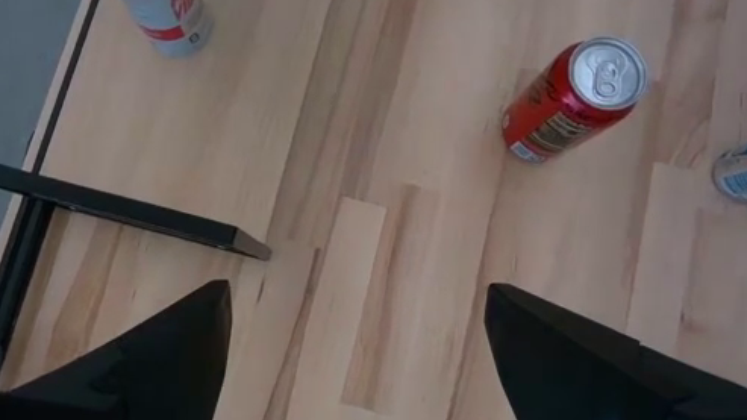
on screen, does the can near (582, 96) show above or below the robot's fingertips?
Above
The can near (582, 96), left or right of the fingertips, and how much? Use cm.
Right by 16 cm
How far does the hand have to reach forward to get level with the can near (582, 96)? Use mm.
249 mm
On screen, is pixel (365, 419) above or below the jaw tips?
Below
